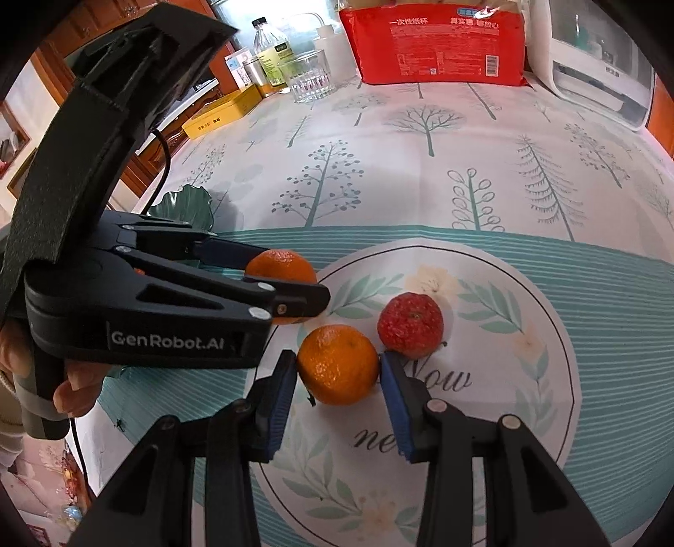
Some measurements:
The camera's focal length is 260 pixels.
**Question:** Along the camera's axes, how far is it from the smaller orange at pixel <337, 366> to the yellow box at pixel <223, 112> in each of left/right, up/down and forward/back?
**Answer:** 23.7 cm left; 40.2 cm up; 29.8 cm forward.

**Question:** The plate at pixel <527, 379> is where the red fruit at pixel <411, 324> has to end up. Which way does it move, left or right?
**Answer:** Right.

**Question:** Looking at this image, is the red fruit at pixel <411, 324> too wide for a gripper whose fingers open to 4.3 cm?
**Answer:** No.

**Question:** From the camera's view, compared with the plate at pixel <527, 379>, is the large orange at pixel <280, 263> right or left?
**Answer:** Left.

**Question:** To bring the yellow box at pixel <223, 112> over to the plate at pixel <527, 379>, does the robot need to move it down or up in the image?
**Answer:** Down.

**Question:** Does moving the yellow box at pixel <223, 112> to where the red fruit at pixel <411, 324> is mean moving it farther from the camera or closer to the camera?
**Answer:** Closer.

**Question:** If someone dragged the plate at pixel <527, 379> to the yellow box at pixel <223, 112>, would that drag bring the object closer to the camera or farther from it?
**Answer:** Farther.

